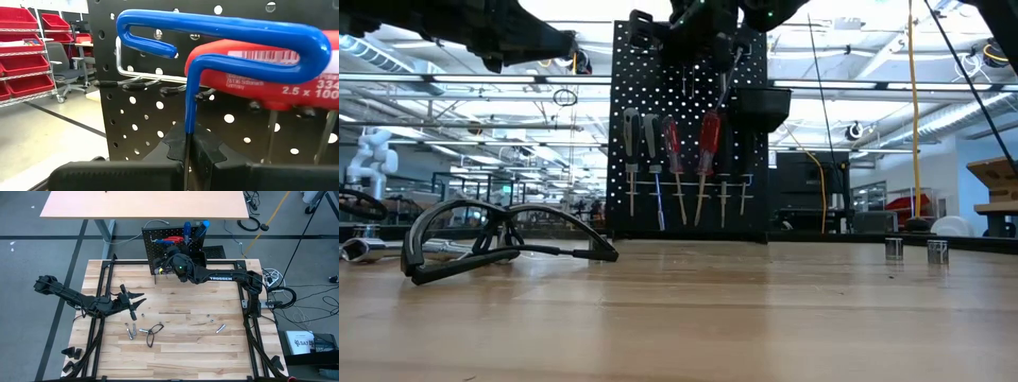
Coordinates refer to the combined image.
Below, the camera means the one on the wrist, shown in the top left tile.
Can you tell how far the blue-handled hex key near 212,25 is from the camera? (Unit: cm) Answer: approximately 6.0 centimeters
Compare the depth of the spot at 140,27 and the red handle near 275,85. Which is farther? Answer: the spot at 140,27
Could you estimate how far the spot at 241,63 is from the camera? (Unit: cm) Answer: approximately 6.4 centimeters
